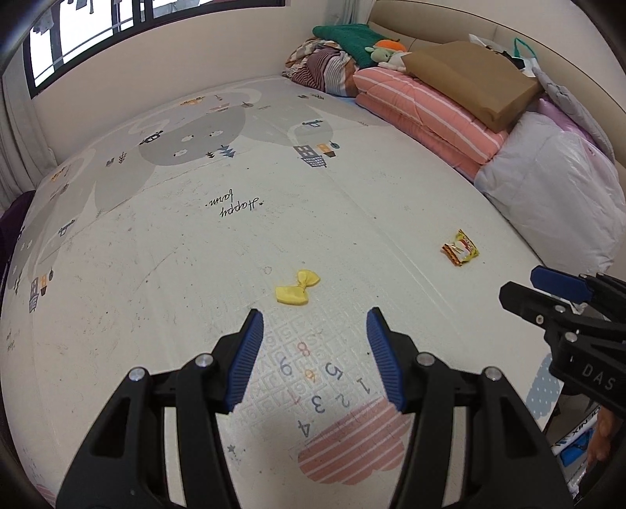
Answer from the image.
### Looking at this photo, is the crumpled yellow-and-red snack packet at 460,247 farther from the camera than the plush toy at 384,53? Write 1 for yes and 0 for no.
0

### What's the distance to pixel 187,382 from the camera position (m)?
0.062 metres

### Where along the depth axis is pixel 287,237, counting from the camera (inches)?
16.1 inches

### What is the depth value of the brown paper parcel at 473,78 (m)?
0.428 metres

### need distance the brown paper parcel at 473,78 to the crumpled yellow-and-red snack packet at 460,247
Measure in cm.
51.9 centimetres

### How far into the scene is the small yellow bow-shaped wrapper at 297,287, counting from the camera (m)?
0.347 metres

